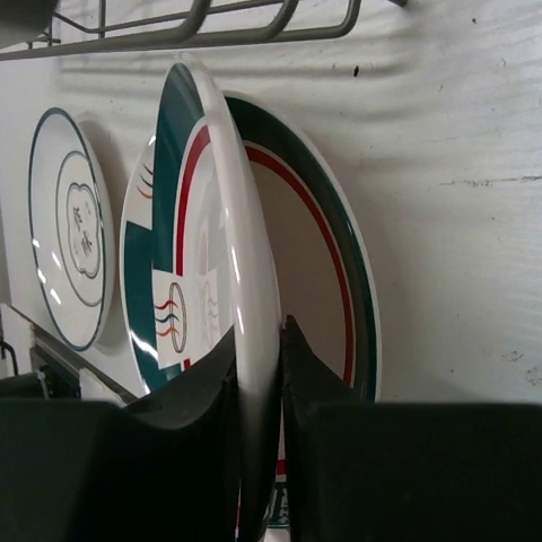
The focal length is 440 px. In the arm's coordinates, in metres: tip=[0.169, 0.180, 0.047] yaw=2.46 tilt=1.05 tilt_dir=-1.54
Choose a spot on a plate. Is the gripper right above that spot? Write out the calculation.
Plate: at (69, 211)
Where the gripper would land: (331, 312)
Error right in the picture ≈ -0.337 m
Error up in the picture ≈ 0.032 m
Picture right, in the arm's axes = (cos(yaw), sin(yaw)) = (cos(2.46), sin(2.46)) = (-0.777, 0.630)
Picture up, in the arm's axes = (-sin(yaw), cos(yaw)) = (-0.630, -0.777)
Move = error right · picture right + error up · picture up = -0.337 · (-0.777, 0.630) + 0.032 · (-0.630, -0.777) = (0.242, -0.237) m
New position = tip + move = (0.169, 0.180) + (0.242, -0.237) = (0.411, -0.057) m
Distance to move = √(0.242² + (-0.237)²) = 0.339 m
Lined up (within 0.02 m)? 0.339 ≥ 0.02, so no
